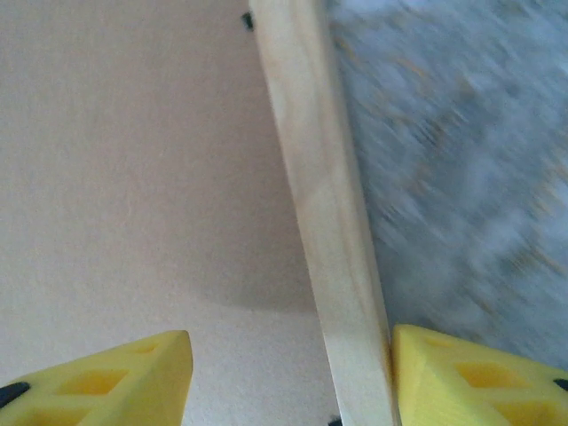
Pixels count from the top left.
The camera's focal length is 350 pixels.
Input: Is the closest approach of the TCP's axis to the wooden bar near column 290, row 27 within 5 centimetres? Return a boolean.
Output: false
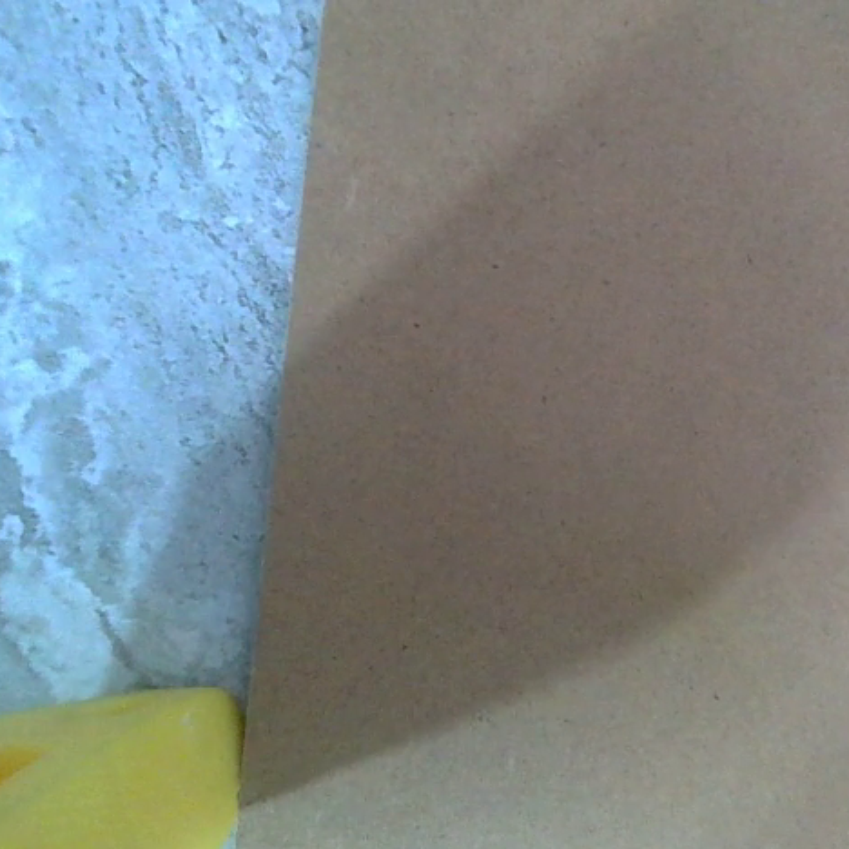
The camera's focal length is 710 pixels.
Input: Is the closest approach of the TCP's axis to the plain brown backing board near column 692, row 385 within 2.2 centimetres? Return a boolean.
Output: false
